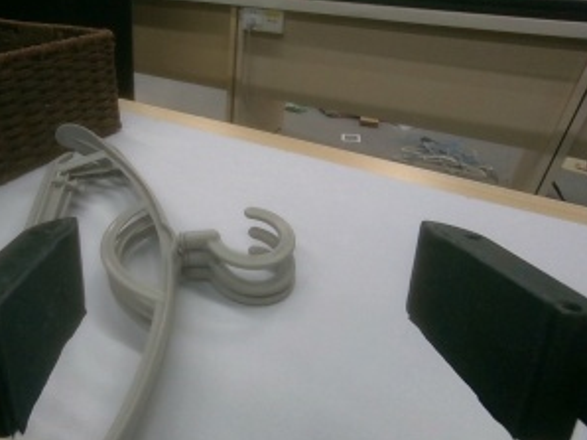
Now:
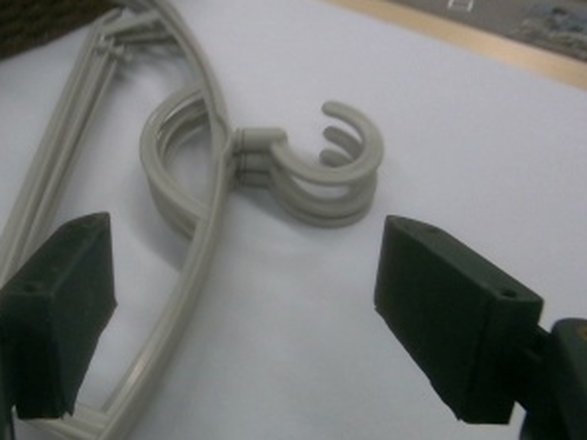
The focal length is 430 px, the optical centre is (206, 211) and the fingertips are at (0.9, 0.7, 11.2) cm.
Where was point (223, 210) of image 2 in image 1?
[175, 299]
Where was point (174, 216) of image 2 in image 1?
[134, 304]
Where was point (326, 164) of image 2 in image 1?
[253, 254]
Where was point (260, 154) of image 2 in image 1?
[200, 252]
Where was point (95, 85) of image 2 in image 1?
[55, 211]
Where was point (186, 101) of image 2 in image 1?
[135, 217]
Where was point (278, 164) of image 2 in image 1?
[215, 257]
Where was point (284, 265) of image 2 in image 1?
[230, 339]
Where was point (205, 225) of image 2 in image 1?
[162, 306]
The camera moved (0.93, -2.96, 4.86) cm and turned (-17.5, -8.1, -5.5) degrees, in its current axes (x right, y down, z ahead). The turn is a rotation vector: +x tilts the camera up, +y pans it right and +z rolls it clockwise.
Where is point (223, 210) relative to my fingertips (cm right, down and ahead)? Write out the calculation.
In image 1: (175, 299)
Lens distortion: small
Corrected for the turn = (175, 299) rotated by (17.5, 8.1, 5.5) degrees = (234, 166)
Parallax in y = 166 - 210 = -44 px
Pixels from centre = 166 - 211 = -45 px
Depth = (focal length × move down - pixels from centre × move ahead) / parallax = (430 × (-2.96) - (-45) × 4.86) / (-44) = (-1272.8 - (-218.7)) / (-44) = -1054.1 / (-44) = 24.0 cm
Right of the camera = (x - centre x) × depth / focal length = (223 - 206) × 24.0 / 430 = 0.9 cm
Down from the camera = (y - centre y) × depth / focal length = (210 - 211) × 24.0 / 430 = -0.1 cm
Offset = (right, down, depth) - fingertips = (0.9, -0.1, 24.0) - (0.9, 0.7, 11.2) = (0.0, -0.8, 12.8) cm
If I closed now, would that point be between the fingertips? no
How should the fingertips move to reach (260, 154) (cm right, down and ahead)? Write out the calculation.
In image 1: (200, 252)
Lens distortion: small
Corrected for the turn = (200, 252) rotated by (17.5, 8.1, 5.5) degrees = (264, 121)
Parallax in y = 121 - 154 = -33 px
Pixels from centre = 121 - 211 = -90 px
Depth = (focal length × move down - pixels from centre × move ahead) / parallax = (430 × (-2.96) - (-90) × 4.86) / (-33) = (-1272.8 - (-437.4)) / (-33) = -835.4 / (-33) = 25.3 cm
Right of the camera = (x - centre x) × depth / focal length = (260 - 206) × 25.3 / 430 = 3.2 cm
Down from the camera = (y - centre y) × depth / focal length = (154 - 211) × 25.3 / 430 = -3.4 cm
Offset = (right, down, depth) - fingertips = (3.2, -3.4, 25.3) - (0.9, 0.7, 11.2) = (2.3, -4.1, 14.1) cm
If I closed now, would that point be between the fingertips? no
